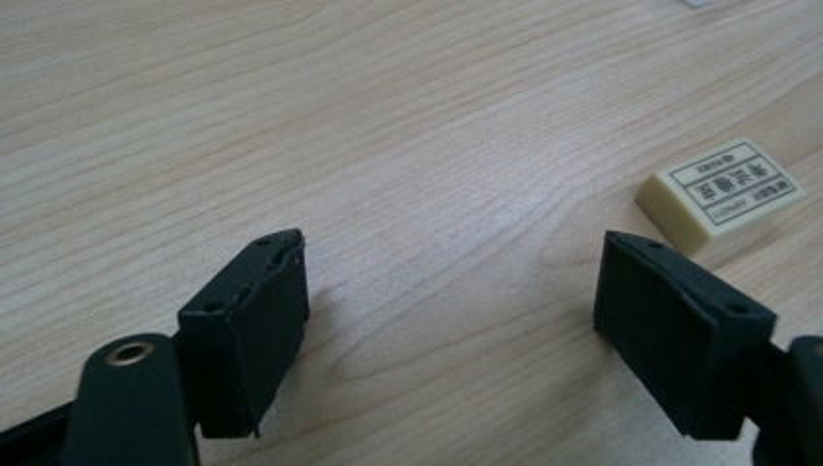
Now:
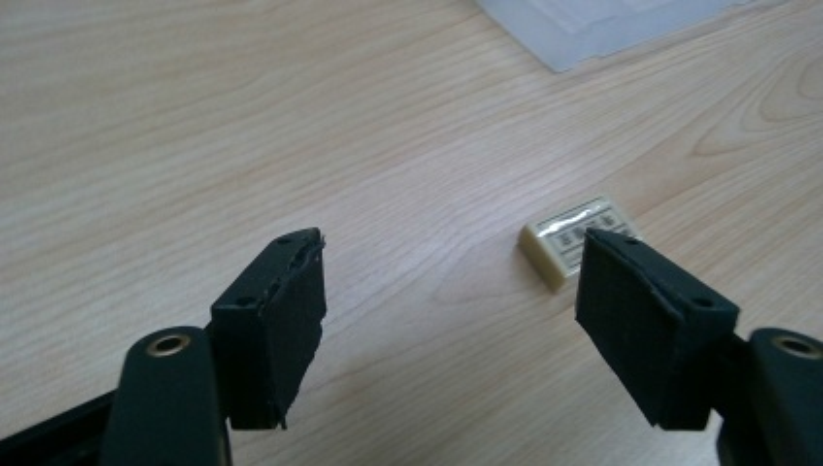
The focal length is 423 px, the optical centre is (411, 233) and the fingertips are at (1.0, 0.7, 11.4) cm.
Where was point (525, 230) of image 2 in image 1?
[652, 180]
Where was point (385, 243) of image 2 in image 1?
[476, 195]
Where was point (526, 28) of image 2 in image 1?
out of view
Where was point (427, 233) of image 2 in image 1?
[526, 185]
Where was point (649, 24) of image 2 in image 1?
out of view
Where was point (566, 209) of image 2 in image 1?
[704, 156]
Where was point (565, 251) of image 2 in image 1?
[709, 205]
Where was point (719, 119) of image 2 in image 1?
out of view
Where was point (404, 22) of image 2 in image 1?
out of view
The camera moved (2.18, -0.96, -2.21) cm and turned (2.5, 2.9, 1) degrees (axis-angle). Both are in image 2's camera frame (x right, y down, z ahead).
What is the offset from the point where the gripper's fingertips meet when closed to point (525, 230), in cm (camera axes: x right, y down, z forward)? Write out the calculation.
Match in image 1: (652, 180)
Lens distortion: small
With the camera's turn undone = (652, 180) rotated by (-2.5, -2.9, -1) degrees = (623, 196)
Shift in x = 623 - 525 = 98 px
Pixels from centre = 623 - 411 = 212 px
Depth = (focal length * move right - pixels from centre * move ahead) / shift = (423 * 2.18 - 212 * (-2.21)) / 98 = (922.14 - (-468.52)) / 98 = 1390.66 / 98 = 14.2 cm
Right of the camera = (x - centre x) * depth / focal length = (525 - 411) * 14.2 / 423 = 3.8 cm
Down from the camera = (y - centre y) * depth / focal length = (230 - 233) * 14.2 / 423 = -0.1 cm
Offset = (right, down, depth) - fingertips = (3.8, -0.1, 14.2) - (1.0, 0.7, 11.4) = (2.8, -0.8, 2.8) cm
Would closing now pinch that exact spot? no
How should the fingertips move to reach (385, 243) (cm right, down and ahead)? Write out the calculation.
Match in image 1: (476, 195)
Lens distortion: small
With the camera's turn undone = (476, 195) rotated by (-2.5, -2.9, -1) degrees = (454, 213)
Shift in x = 454 - 385 = 69 px
Pixels from centre = 454 - 411 = 43 px
Depth = (focal length * move right - pixels from centre * move ahead) / shift = (423 * 2.18 - 43 * (-2.21)) / 69 = (922.14 - (-95.03)) / 69 = 1017.17 / 69 = 14.7 cm
Right of the camera = (x - centre x) * depth / focal length = (385 - 411) * 14.7 / 423 = -0.9 cm
Down from the camera = (y - centre y) * depth / focal length = (243 - 233) * 14.7 / 423 = 0.3 cm
Offset = (right, down, depth) - fingertips = (-0.9, 0.3, 14.7) - (1.0, 0.7, 11.4) = (-1.9, -0.4, 3.3) cm
Would closing now pinch that exact spot? no
